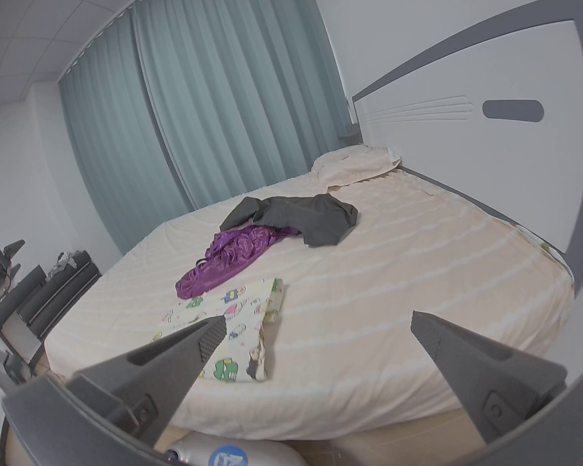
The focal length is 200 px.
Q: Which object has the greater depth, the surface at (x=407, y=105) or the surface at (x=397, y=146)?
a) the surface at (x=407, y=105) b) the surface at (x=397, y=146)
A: b
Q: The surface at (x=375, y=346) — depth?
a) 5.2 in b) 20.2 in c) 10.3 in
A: c
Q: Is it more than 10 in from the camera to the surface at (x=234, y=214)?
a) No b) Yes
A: b
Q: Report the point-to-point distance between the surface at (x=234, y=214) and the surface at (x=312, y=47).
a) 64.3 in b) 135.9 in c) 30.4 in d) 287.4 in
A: a
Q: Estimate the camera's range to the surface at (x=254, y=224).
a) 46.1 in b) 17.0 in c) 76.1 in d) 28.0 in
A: d
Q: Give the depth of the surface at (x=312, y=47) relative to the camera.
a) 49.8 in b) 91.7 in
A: a
